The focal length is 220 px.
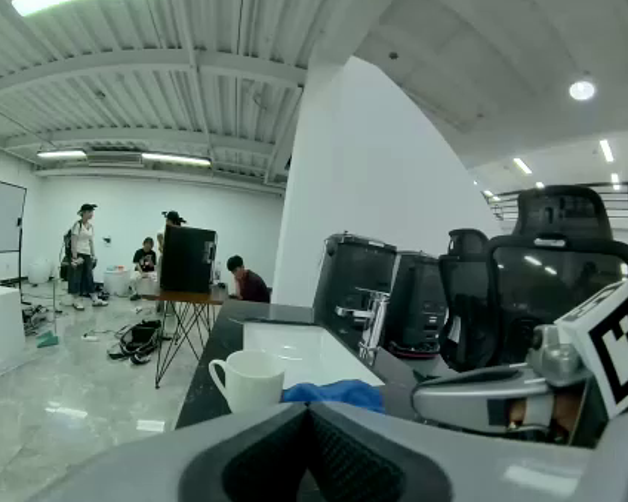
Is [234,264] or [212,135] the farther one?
[212,135]

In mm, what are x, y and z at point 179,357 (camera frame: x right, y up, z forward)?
(-1367, -1027, 1865)

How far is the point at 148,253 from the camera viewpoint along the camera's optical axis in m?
3.923

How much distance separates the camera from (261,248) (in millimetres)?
4908

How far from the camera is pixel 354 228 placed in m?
1.968

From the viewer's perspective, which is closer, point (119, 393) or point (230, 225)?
point (119, 393)

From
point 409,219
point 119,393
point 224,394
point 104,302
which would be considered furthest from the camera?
point 104,302

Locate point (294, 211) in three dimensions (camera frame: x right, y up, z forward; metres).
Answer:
(-0.140, 0.286, 1.606)

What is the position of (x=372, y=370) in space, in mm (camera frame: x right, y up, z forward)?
(144, -284, 476)

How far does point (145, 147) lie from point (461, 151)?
5.896 m

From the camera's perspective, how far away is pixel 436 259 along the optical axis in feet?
6.973

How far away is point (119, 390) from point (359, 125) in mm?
3207

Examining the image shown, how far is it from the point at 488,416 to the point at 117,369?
7.914ft

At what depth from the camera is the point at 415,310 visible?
1.999m

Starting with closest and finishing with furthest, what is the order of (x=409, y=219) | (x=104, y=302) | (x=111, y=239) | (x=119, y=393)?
(x=119, y=393) → (x=409, y=219) → (x=104, y=302) → (x=111, y=239)

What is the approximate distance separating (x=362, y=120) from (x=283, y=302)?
202.5cm

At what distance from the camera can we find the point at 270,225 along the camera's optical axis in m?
5.035

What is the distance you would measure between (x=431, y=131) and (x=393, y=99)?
2.619 ft

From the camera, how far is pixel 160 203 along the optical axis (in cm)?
422.6

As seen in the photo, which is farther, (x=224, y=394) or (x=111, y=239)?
(x=111, y=239)

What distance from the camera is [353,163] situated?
2076 millimetres

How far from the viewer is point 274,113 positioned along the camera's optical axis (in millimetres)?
2872

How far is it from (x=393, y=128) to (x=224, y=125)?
7.808ft
